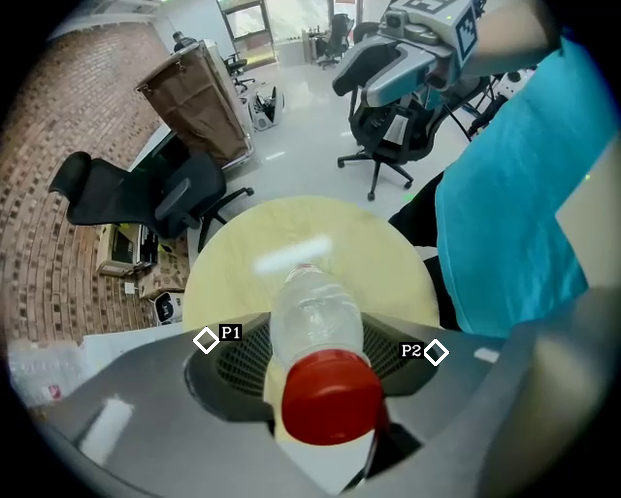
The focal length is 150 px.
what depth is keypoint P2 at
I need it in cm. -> Approximately 3.0 centimeters.
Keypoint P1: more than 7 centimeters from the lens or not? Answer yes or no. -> No.
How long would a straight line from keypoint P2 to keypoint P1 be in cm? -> Approximately 7.2 centimeters.
